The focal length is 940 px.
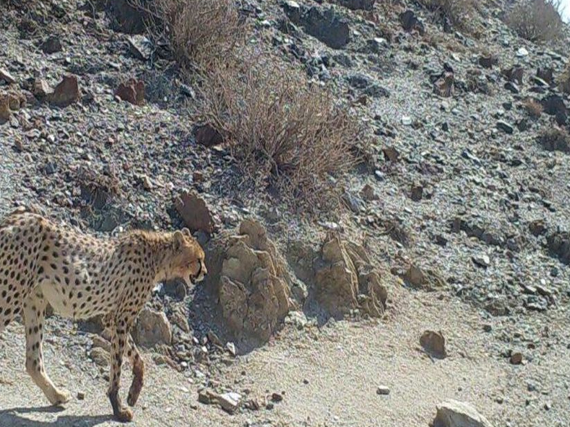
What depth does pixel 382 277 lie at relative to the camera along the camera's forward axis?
11.1m

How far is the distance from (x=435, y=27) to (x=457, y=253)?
7.82 meters

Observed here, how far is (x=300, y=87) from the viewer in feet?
40.2

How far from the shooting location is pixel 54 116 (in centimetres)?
1103

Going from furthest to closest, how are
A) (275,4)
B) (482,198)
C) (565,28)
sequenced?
(565,28), (275,4), (482,198)

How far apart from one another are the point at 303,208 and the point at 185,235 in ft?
11.0

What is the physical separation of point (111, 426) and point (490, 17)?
16.0 meters

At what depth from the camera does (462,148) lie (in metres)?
14.6

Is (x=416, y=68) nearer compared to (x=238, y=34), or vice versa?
(x=238, y=34)

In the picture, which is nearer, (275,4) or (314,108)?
(314,108)

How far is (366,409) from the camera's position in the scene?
342 inches

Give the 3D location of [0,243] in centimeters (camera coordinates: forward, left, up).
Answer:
(684, 208, -22)

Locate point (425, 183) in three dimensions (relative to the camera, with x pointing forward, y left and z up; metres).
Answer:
(13.30, -1.99, 0.43)

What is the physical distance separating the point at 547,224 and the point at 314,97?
414 cm

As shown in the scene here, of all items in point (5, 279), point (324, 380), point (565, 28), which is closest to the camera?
point (5, 279)

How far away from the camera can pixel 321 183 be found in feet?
38.1

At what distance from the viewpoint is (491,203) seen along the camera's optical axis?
13431mm

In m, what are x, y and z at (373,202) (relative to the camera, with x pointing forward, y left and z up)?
(12.36, -1.17, 0.15)

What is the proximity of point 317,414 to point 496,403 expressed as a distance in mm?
2087

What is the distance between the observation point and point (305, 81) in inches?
535

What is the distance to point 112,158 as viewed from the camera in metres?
10.8

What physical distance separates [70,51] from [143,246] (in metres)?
5.61
